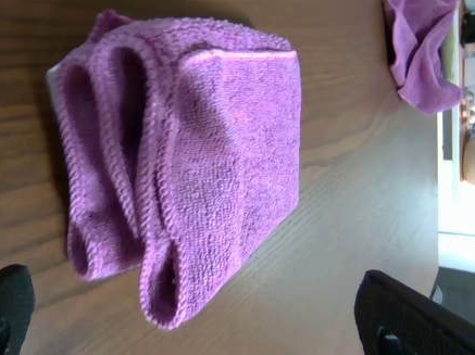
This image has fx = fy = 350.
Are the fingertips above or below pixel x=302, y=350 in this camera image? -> above
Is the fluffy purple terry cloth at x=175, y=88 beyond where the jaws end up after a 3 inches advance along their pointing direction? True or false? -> false
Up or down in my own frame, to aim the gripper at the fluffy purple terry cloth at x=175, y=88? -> up
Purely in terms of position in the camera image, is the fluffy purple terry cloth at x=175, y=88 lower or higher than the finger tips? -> higher
